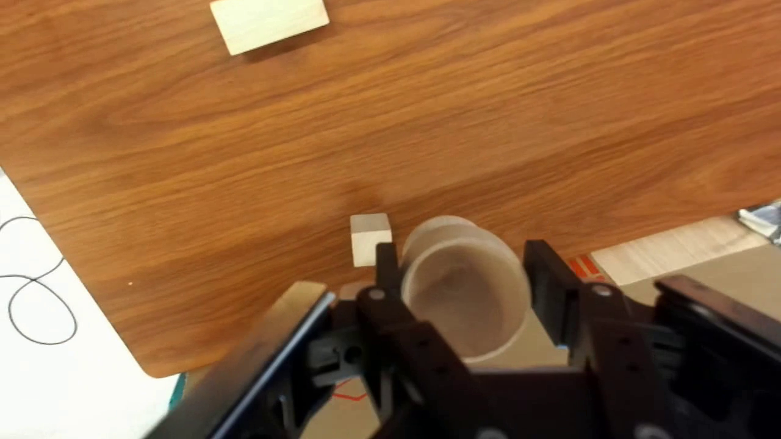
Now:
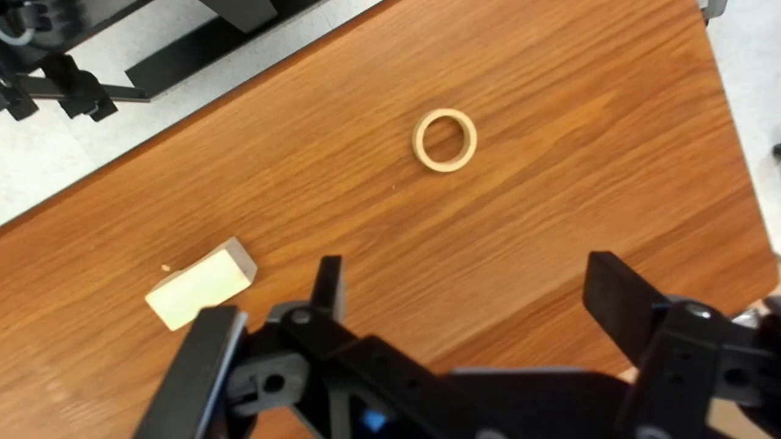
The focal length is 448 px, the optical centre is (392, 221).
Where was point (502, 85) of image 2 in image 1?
out of view
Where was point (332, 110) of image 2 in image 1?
out of view
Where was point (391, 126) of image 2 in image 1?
out of view
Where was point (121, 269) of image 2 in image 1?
out of view
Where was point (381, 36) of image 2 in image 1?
out of view
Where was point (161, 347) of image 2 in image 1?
[209, 86]
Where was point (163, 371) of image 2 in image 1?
[205, 114]
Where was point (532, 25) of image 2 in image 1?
out of view
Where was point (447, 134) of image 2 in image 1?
out of view
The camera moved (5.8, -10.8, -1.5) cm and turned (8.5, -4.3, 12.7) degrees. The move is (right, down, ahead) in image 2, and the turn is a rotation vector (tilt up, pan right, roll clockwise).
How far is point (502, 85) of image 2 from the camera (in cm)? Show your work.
In image 1: out of view, so can't triangulate
Depth ~ 30.2 cm
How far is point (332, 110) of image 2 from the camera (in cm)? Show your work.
In image 1: out of view, so can't triangulate
Depth ~ 29.5 cm
